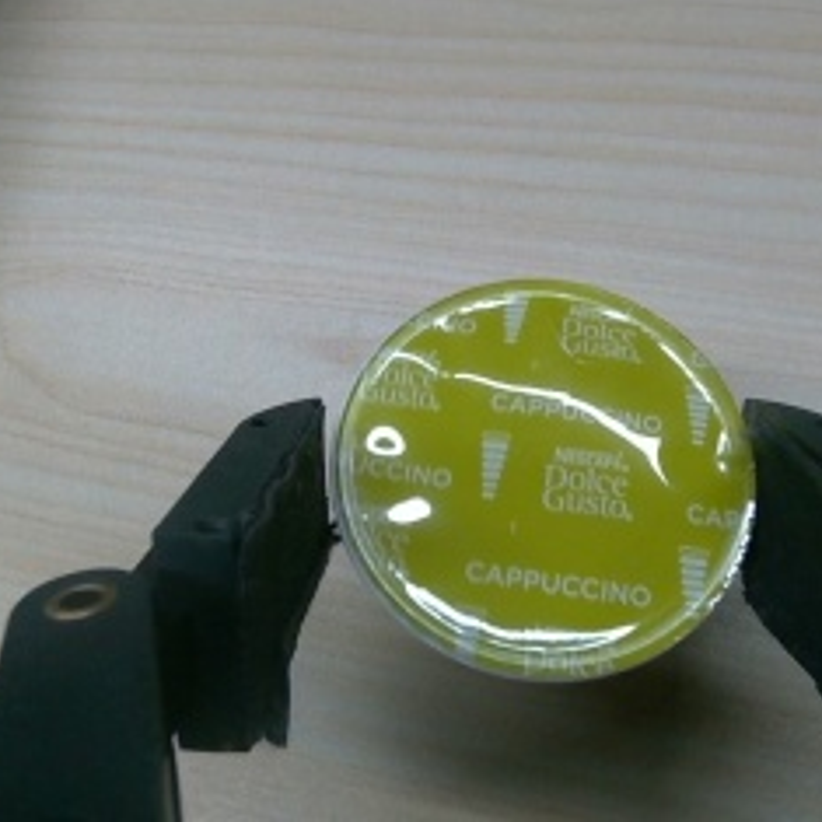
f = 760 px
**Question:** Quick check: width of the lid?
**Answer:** 0.045 metres

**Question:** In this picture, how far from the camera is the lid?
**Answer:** 0.082 metres

